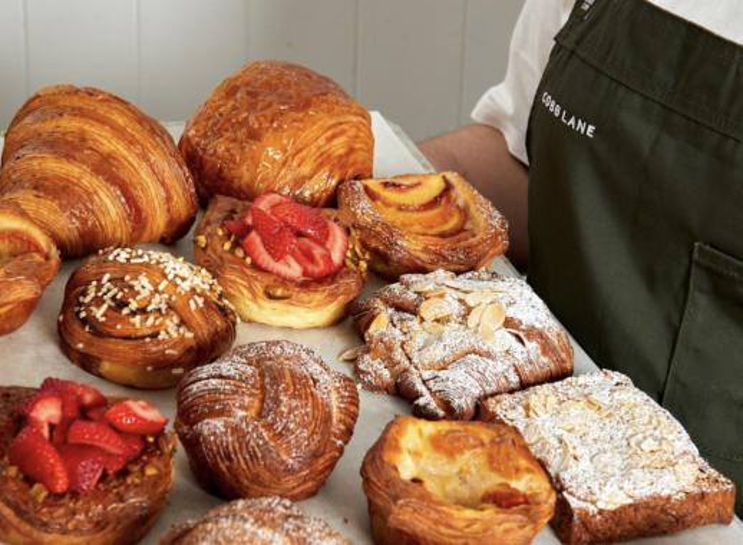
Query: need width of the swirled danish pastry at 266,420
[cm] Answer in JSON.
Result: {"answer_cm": 8.7}
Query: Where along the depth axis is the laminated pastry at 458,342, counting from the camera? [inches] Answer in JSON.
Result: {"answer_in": 30.9}
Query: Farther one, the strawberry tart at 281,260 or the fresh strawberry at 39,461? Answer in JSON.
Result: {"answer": "strawberry tart"}
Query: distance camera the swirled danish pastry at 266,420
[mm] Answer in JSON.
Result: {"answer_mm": 690}
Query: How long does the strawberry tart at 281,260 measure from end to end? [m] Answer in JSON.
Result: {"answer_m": 0.098}
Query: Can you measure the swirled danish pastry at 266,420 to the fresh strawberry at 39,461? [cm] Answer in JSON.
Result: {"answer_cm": 10.9}
